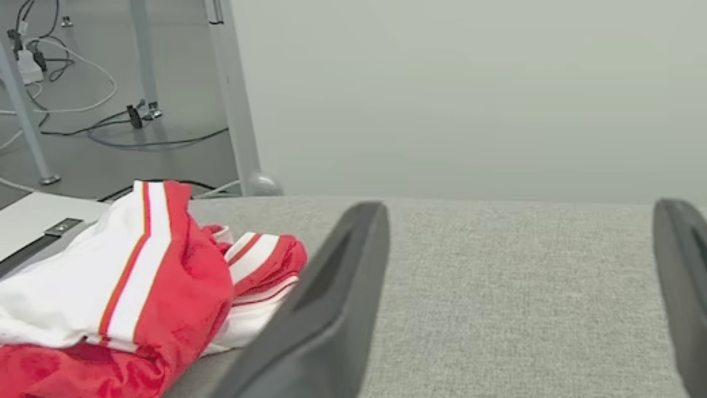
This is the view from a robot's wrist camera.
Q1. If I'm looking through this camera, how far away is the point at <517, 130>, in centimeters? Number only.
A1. 67.7

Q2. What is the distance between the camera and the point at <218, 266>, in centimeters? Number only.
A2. 34.3

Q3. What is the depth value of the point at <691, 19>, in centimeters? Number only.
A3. 56.6

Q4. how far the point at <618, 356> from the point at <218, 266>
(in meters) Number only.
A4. 0.200

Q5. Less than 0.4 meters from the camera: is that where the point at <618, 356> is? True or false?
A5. True.

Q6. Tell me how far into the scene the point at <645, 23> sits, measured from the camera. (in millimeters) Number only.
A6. 582

